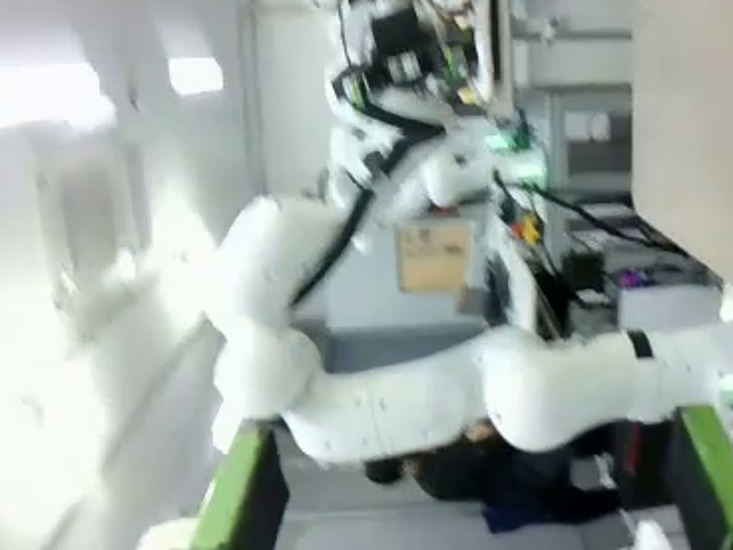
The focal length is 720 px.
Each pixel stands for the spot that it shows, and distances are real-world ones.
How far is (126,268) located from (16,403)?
1.141 m

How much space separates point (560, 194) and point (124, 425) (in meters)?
2.262

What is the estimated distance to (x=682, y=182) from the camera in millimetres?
809

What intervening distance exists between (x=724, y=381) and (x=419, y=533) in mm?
3151

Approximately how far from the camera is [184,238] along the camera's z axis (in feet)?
13.739

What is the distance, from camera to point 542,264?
2.291m

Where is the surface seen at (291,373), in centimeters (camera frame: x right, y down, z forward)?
(-9.6, 12.5, 90.0)

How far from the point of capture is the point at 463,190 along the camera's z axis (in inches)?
86.17

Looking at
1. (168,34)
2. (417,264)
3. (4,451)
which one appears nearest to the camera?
(4,451)

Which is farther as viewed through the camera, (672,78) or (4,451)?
(4,451)

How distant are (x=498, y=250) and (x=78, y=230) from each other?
5.741 feet

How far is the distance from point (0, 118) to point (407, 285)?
1894 millimetres

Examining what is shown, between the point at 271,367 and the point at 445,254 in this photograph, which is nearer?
the point at 271,367

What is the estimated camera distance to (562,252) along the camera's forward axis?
2210 millimetres

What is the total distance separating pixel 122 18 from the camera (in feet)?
10.757

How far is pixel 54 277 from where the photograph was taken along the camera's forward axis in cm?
265.0

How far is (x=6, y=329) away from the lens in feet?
7.526

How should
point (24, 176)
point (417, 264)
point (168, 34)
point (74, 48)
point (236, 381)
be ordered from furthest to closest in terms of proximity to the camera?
point (168, 34) > point (417, 264) > point (74, 48) > point (24, 176) > point (236, 381)

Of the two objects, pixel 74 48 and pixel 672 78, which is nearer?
pixel 672 78

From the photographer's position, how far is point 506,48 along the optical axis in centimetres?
202.3

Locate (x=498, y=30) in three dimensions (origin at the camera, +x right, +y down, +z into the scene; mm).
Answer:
(392, -735, 2042)

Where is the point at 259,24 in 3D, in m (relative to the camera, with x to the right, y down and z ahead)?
(-0.881, -1.982, 5.449)

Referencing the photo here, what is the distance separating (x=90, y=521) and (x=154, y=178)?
1835mm
